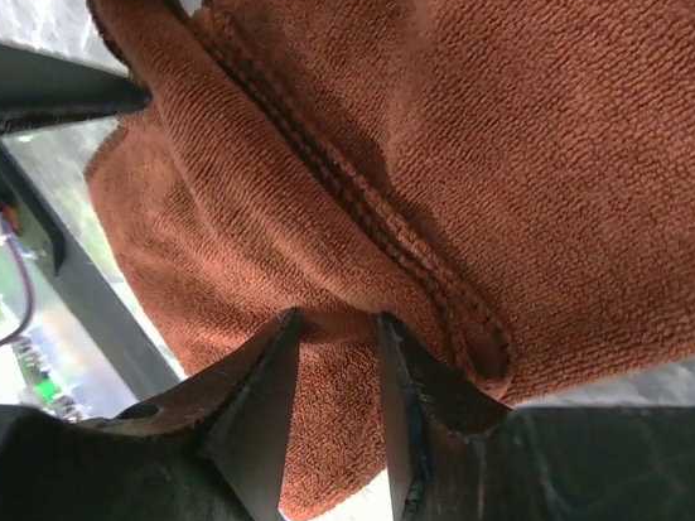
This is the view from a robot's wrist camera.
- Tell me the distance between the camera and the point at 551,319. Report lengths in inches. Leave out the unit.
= 4.5
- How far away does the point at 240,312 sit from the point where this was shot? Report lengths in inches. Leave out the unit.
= 6.4
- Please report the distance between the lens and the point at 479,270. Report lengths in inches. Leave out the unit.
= 4.8
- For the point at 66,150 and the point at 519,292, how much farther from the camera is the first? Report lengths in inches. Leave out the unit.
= 7.1
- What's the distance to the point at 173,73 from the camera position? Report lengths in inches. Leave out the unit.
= 5.3
